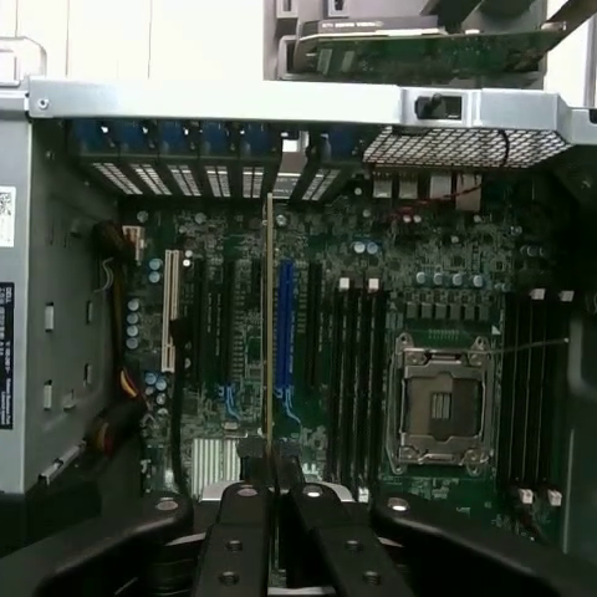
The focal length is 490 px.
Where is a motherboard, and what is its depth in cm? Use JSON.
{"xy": [421, 301], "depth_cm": 35.3}
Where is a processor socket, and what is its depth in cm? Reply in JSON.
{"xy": [439, 419], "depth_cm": 35.3}
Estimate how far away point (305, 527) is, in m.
0.09
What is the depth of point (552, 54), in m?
0.37
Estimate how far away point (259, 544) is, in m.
0.09
